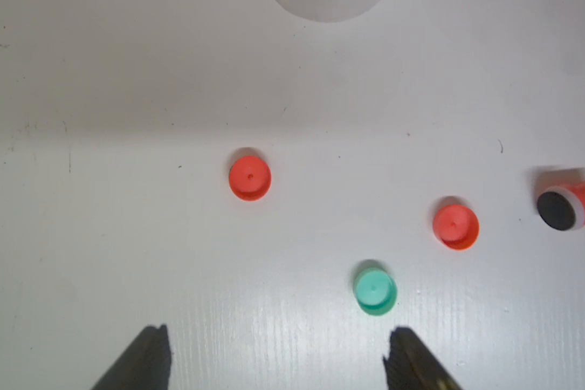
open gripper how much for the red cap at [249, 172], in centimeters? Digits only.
2.6

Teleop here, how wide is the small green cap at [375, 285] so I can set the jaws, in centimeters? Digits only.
2.6

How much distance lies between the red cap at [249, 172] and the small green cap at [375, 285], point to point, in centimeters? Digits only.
10.4

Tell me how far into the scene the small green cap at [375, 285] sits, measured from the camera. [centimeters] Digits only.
22.9

